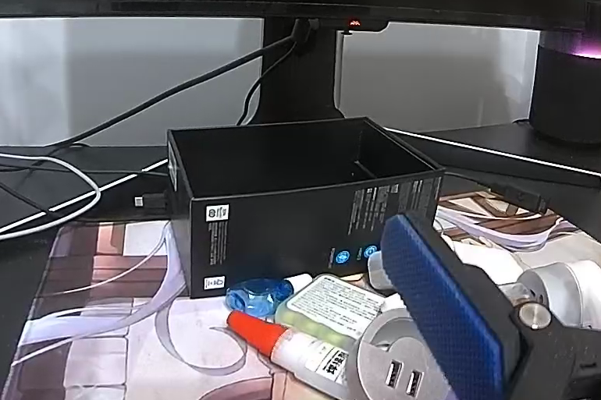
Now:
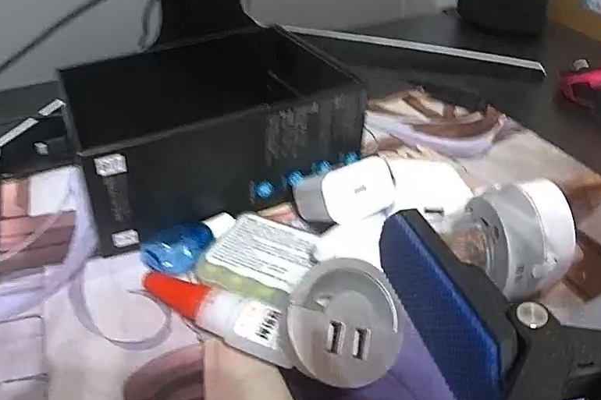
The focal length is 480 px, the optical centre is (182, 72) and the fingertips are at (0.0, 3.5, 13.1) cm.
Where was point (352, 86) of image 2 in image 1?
[430, 173]
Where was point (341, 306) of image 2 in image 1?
[400, 349]
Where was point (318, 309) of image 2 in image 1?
[381, 350]
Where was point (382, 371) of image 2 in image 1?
out of view
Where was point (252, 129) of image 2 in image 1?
[338, 199]
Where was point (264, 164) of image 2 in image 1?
[345, 233]
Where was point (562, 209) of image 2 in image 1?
[600, 286]
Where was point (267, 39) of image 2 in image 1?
[356, 128]
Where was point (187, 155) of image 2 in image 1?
[277, 217]
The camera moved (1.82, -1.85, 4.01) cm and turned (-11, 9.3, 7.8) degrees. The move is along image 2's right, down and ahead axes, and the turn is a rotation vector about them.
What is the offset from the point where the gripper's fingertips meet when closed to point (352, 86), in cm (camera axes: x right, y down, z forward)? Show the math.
Match in image 1: (430, 173)
Lens distortion: too large to triangulate
Estimated depth: about 27.4 cm
Right of the camera: about 10.2 cm
Down from the camera: about 0.8 cm
From the fingertips = (right, down, depth) - fingertips = (10.2, 0.8, 27.4) - (0.0, 3.5, 13.1) = (10.2, -2.7, 14.3) cm
Would the fingertips close on that exact spot? no
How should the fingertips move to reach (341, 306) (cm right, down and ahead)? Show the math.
Match in image 1: (400, 349)
Lens distortion: too large to triangulate
Estimated depth: about 17.3 cm
Right of the camera: about 6.5 cm
Down from the camera: about 9.6 cm
From the fingertips = (right, down, depth) - fingertips = (6.5, 9.6, 17.3) - (0.0, 3.5, 13.1) = (6.5, 6.1, 4.2) cm
Would the fingertips close on that exact spot? no
